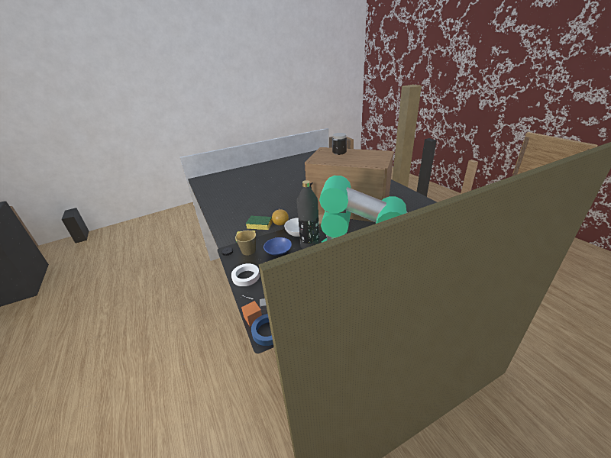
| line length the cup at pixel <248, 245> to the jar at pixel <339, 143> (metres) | 0.68 |
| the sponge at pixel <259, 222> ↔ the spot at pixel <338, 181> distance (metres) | 0.53 |
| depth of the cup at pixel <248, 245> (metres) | 1.29 |
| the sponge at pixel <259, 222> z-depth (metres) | 1.49 |
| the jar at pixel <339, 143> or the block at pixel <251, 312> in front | block |
